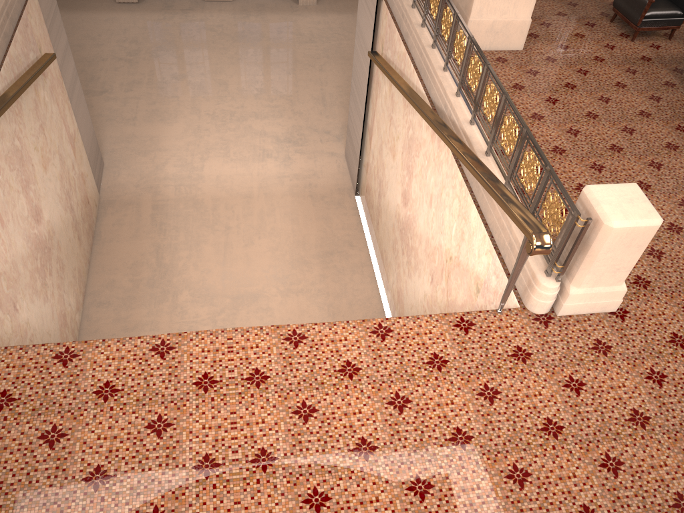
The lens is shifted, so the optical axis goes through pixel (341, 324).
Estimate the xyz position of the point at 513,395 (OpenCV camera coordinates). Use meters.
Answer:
(1.05, 0.44, 3.62)

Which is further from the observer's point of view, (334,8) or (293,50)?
(334,8)

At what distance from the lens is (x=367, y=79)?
789 cm

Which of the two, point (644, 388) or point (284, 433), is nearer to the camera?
point (284, 433)

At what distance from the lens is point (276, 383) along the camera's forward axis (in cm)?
355

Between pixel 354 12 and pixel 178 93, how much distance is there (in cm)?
510

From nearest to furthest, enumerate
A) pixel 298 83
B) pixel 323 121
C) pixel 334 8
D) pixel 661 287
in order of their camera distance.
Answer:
pixel 661 287, pixel 323 121, pixel 298 83, pixel 334 8

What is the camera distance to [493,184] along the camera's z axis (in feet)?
12.9

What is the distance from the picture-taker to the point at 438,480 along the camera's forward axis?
3.23 metres

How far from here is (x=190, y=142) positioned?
9940 mm

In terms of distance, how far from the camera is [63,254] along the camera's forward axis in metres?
6.95

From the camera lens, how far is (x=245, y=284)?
8023 mm

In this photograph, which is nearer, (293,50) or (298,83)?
(298,83)

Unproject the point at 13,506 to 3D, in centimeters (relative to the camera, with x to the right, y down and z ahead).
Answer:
(-167, 93, 298)

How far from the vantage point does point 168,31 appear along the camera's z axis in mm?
12279

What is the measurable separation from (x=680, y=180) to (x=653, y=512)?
327cm

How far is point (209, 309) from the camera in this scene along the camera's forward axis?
25.3 ft

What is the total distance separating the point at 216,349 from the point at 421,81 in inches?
148

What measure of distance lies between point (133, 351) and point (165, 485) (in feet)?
3.04

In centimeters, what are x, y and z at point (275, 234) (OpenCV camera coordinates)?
(-98, -132, 868)

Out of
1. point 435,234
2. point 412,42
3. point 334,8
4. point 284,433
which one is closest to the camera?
point 284,433

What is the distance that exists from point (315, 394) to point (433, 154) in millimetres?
3129

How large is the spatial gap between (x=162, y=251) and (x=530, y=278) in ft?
19.0
